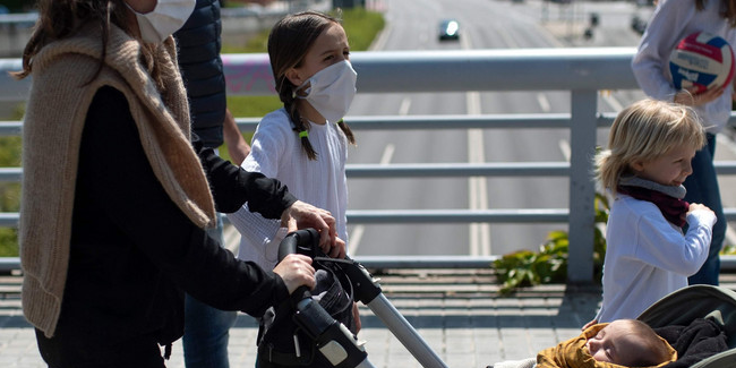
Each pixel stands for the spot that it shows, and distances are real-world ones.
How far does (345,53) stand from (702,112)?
5.57 ft

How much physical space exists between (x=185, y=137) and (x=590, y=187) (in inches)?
145

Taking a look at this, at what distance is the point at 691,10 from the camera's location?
14.3ft

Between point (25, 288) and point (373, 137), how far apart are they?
149 feet

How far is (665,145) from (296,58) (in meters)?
1.14

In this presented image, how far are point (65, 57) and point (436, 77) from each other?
3.44 m

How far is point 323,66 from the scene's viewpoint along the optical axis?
3.18 metres

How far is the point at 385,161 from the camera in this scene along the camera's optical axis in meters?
38.9

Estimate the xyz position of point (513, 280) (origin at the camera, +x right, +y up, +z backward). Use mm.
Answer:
(833, -553, -5980)

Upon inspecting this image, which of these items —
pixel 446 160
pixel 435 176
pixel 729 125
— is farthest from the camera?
pixel 446 160

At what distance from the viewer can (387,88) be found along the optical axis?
5.66m

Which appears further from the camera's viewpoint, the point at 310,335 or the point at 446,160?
the point at 446,160

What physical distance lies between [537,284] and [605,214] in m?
0.63

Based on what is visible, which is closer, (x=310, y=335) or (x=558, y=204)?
(x=310, y=335)

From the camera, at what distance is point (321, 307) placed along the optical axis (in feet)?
7.96

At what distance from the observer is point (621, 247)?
10.5ft

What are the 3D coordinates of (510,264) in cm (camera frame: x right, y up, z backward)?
(83, -47, -613)

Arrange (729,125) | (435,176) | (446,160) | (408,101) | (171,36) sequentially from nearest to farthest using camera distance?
(171,36) < (729,125) < (435,176) < (446,160) < (408,101)

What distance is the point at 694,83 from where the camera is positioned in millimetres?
4219

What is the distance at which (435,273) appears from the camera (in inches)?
256

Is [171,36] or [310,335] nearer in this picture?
[310,335]

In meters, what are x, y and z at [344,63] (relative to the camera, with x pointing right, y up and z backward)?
(-0.07, 0.37, -3.18)

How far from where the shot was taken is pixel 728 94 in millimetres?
4264
